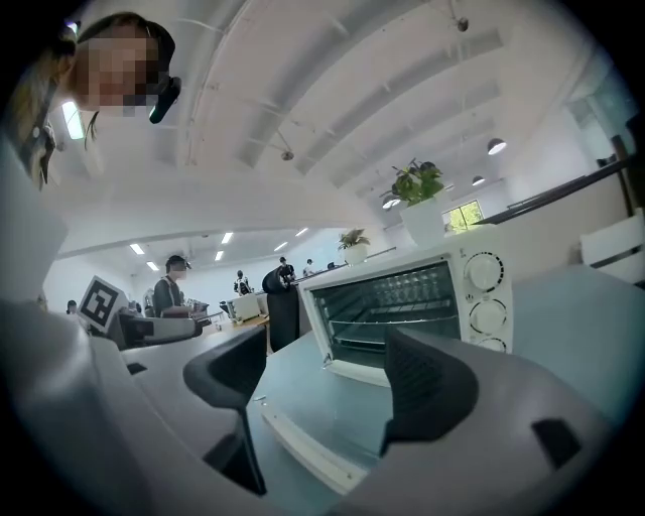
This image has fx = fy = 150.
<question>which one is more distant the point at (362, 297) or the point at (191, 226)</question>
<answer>the point at (191, 226)</answer>
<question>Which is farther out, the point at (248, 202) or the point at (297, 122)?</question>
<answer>the point at (248, 202)</answer>
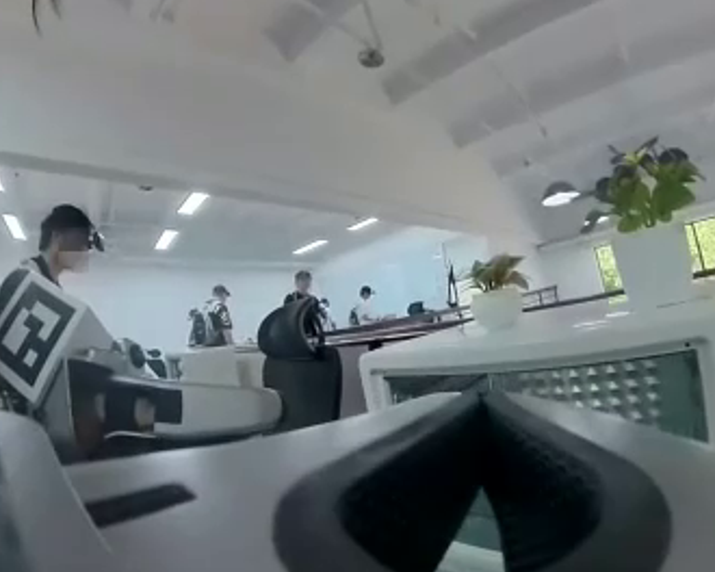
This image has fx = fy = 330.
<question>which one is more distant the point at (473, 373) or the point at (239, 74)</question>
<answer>the point at (239, 74)</answer>
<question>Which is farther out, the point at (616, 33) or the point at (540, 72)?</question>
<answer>the point at (540, 72)</answer>
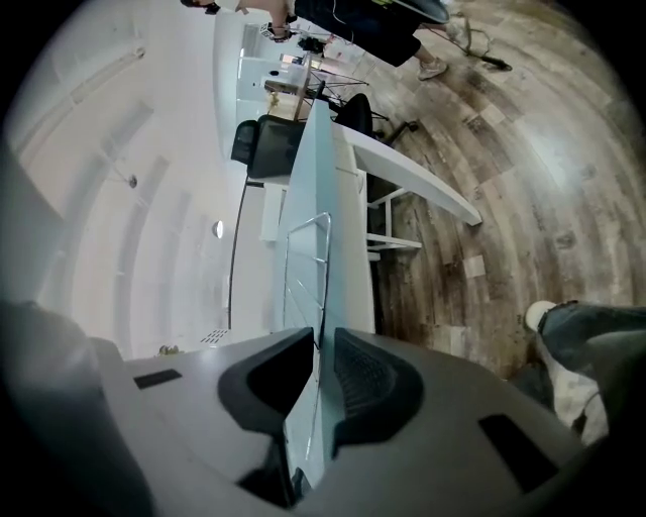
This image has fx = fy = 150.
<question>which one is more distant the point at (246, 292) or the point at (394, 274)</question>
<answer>the point at (394, 274)</answer>
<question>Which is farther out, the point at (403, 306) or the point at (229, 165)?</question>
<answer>the point at (229, 165)</answer>
